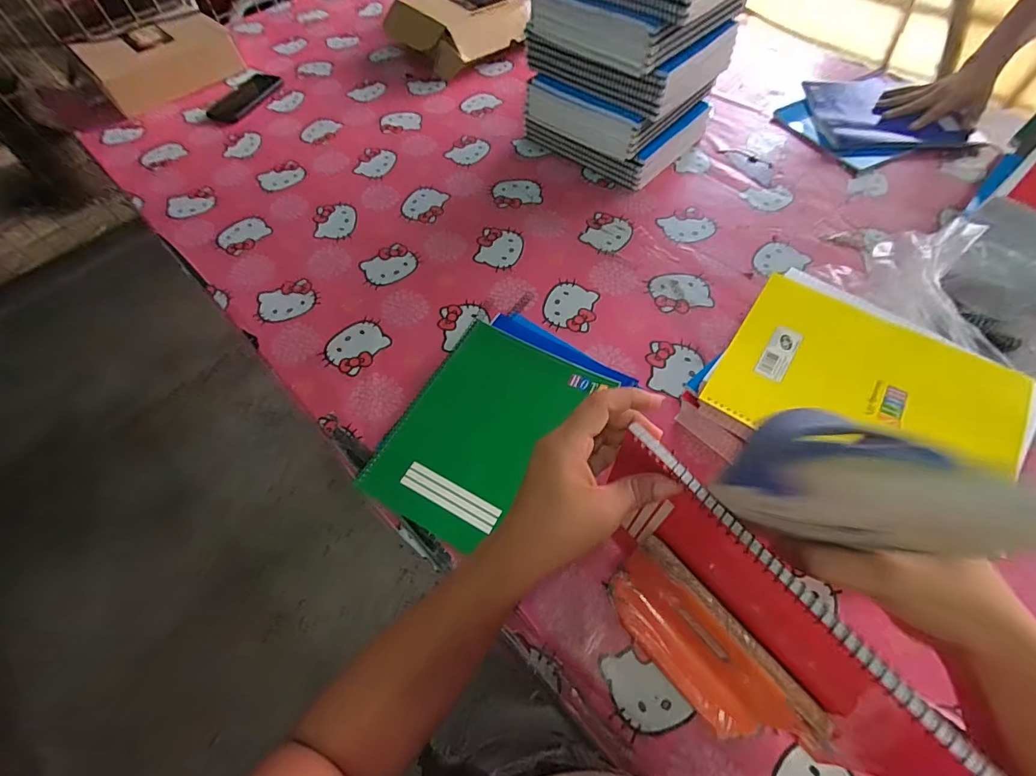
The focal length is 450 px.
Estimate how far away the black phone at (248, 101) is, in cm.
91.5
